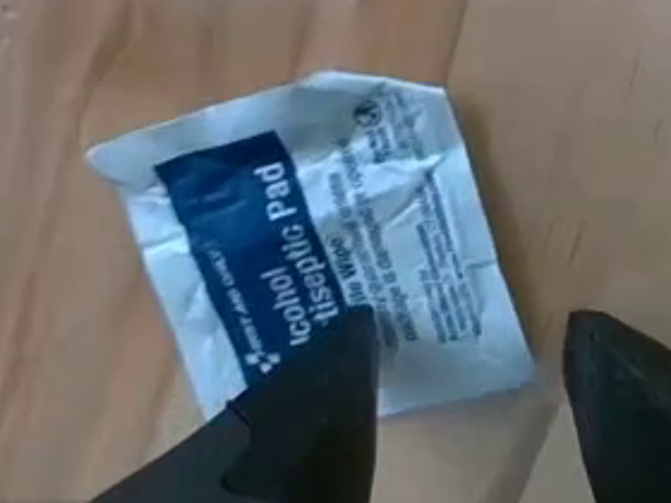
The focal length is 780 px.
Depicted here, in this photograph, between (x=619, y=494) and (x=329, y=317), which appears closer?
(x=619, y=494)

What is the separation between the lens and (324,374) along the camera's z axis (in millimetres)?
81

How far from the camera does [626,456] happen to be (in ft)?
0.269

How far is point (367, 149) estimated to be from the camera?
10.9cm

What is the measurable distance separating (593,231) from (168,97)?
0.064m

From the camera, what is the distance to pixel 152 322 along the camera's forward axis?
0.410 ft

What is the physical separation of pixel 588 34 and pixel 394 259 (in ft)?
0.137

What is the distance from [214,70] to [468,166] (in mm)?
38

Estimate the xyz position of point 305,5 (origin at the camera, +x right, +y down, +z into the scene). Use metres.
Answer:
(-0.004, -0.034, 0.106)

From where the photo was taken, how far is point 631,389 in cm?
7.9

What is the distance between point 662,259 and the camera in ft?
0.355

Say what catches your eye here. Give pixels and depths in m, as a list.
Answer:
- lone white alcohol-pad packet (322, 264): 0.116 m

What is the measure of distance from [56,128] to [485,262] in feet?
0.216

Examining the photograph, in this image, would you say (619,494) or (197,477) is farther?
(619,494)

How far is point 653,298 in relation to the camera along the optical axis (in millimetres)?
110

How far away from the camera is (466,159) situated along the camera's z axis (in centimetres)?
10.6

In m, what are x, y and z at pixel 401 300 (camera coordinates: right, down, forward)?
(0.010, 0.007, 0.115)

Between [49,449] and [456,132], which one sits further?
[49,449]
